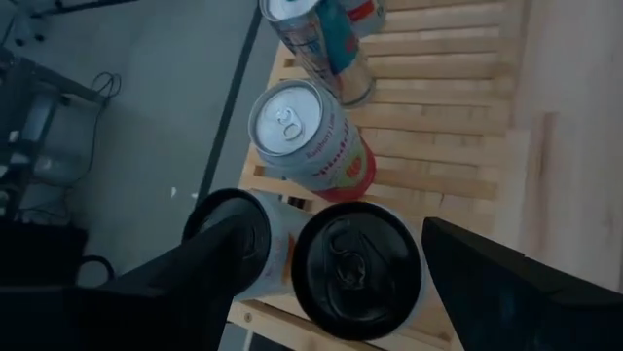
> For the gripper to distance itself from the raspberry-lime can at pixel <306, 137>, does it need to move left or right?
right
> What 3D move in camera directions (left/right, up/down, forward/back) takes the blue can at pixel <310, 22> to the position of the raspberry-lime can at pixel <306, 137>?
0.00 metres to the left / 0.08 metres down / 0.02 metres back
